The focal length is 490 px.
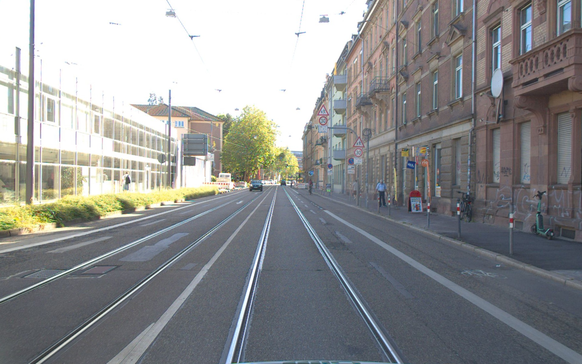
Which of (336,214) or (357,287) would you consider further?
(336,214)

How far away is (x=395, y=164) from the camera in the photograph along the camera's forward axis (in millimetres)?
32938

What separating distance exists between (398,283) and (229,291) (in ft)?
8.57

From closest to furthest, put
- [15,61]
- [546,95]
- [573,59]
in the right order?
1. [573,59]
2. [546,95]
3. [15,61]

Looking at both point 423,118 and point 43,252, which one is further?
point 423,118

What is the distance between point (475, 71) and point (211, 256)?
14.2m

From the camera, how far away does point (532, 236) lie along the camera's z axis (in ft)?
44.3

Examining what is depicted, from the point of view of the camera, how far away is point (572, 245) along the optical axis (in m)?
11.6

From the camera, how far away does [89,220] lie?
18.2 m

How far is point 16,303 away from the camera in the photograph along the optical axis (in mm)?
5949

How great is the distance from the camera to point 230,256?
9759 mm

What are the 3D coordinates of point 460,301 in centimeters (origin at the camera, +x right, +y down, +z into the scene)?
(219, 155, 652)

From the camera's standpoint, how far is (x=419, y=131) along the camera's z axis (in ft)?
87.3

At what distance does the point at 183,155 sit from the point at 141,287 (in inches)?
2148

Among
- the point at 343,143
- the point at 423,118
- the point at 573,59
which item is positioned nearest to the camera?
the point at 573,59

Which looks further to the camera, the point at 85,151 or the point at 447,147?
the point at 85,151

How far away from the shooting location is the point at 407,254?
10829mm

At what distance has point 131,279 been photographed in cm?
743

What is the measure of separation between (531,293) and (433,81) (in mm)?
19334

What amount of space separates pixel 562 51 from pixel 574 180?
10.7 ft

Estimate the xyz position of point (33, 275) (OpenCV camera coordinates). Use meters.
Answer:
(-4.14, 1.45, 7.73)

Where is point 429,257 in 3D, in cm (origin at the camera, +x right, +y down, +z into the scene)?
(287, 160, 1045)

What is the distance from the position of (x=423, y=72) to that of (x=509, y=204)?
39.3 feet
